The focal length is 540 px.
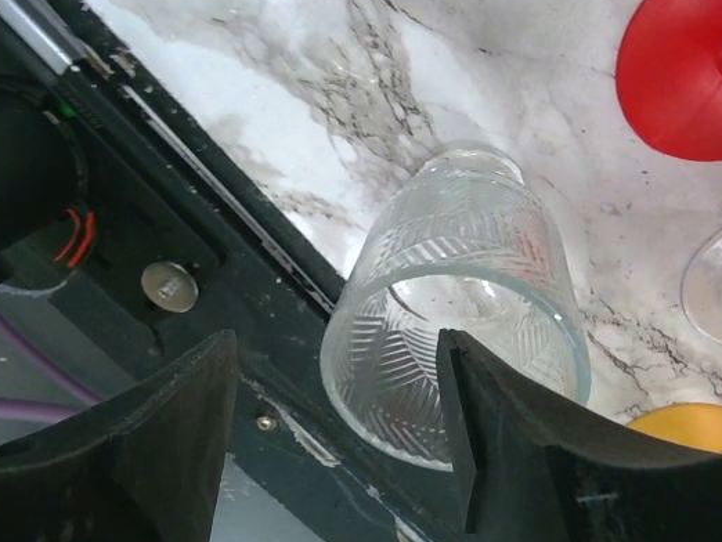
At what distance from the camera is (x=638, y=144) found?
0.679 feet

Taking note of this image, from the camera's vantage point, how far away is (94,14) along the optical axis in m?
0.22

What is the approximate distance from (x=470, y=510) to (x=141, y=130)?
0.709ft

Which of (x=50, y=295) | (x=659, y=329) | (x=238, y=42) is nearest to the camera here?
(x=238, y=42)

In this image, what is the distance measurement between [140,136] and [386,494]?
0.25m

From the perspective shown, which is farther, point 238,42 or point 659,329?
point 659,329

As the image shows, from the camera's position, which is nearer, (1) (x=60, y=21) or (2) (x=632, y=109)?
(2) (x=632, y=109)

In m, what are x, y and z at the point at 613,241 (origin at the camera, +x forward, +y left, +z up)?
(0.228, -0.107, 0.013)

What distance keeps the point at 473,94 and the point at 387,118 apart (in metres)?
0.04

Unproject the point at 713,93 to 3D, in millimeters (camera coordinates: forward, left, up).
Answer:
(191, -125, 63)

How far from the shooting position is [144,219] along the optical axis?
262mm

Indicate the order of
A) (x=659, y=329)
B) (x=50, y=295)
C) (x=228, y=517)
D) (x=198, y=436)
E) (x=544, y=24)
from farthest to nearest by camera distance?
(x=228, y=517) → (x=50, y=295) → (x=659, y=329) → (x=544, y=24) → (x=198, y=436)

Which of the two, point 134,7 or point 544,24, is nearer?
point 544,24

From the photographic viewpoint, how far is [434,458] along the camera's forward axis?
0.15 meters

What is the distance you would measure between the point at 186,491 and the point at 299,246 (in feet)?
0.55

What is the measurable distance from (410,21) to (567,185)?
90mm

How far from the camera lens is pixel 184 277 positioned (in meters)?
0.27

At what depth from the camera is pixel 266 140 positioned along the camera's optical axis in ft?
0.77

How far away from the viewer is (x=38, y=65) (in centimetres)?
23.7

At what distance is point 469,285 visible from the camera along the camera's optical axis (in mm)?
247

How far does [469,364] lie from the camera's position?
0.11 m

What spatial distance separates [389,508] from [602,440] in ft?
0.96

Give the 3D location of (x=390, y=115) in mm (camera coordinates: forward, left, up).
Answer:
(220, -12, 63)
